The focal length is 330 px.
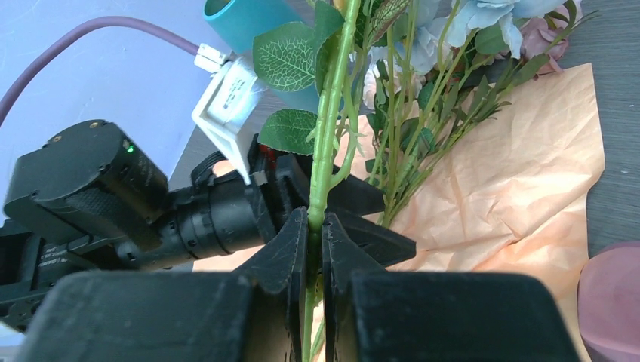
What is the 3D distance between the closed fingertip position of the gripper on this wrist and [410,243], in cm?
11.4

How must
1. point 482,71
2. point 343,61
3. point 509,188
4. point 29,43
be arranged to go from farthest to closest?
point 29,43, point 482,71, point 509,188, point 343,61

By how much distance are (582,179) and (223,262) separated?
0.45m

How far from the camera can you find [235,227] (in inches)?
8.59

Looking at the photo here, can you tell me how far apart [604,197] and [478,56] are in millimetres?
179

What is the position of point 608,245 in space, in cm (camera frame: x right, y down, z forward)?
(23.2, 5.1, 26.1)

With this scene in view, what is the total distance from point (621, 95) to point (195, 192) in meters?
0.38

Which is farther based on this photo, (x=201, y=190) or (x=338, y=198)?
(x=338, y=198)

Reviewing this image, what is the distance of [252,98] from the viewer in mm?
192

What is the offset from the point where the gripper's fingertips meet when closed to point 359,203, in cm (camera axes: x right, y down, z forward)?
(3.6, 0.2, 13.8)

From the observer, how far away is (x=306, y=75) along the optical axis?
13.1 centimetres

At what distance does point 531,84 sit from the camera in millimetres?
337

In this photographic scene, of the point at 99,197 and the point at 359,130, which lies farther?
the point at 359,130

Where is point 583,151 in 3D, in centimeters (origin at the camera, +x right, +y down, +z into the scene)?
(23.4, -2.7, 28.9)

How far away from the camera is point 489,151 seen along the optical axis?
33.7 cm

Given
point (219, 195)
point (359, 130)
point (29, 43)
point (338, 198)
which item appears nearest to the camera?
point (219, 195)

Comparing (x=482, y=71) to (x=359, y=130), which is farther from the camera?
(x=359, y=130)

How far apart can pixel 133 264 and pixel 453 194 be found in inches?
11.77

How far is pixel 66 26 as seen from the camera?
22.01 inches

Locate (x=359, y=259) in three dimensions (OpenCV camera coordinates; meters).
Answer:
(0.010, 0.021, 0.090)

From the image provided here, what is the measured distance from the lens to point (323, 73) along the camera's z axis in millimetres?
120

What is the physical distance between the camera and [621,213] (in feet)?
0.88

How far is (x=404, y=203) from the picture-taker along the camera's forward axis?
35.6cm

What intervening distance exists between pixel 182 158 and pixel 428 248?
543 mm

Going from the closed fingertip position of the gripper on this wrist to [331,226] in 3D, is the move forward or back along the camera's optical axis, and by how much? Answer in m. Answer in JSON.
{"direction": "back", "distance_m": 0.029}

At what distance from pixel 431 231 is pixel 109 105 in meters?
0.64

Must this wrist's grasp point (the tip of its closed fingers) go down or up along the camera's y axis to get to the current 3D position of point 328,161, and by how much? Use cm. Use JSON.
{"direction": "up", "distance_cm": 2.5}
